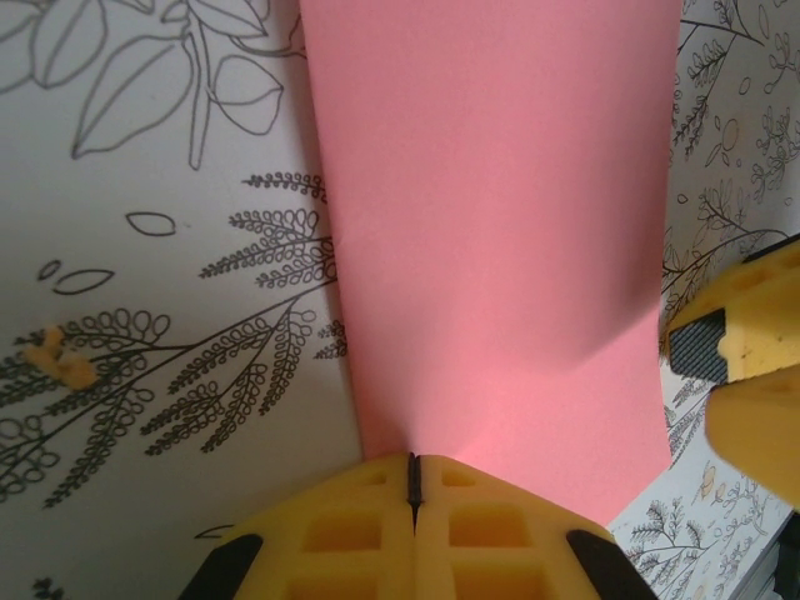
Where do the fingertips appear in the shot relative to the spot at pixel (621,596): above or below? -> above
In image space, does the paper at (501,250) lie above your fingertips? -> yes
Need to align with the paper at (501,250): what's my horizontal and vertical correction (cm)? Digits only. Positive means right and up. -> (1.7, 4.0)
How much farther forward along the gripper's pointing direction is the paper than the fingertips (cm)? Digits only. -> 1.9
